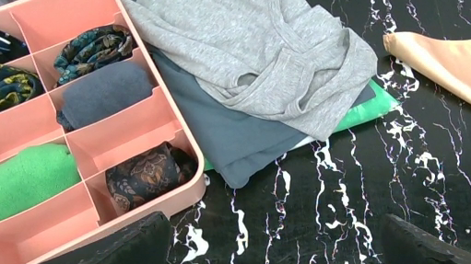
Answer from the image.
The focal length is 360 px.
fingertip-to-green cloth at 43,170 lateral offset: left 232 mm
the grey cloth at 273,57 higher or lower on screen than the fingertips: higher
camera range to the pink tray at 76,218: 410 mm
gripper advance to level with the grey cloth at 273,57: 311 mm
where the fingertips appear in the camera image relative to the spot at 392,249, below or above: above
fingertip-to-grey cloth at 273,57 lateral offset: left 10 mm
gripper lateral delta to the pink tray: left 235 mm
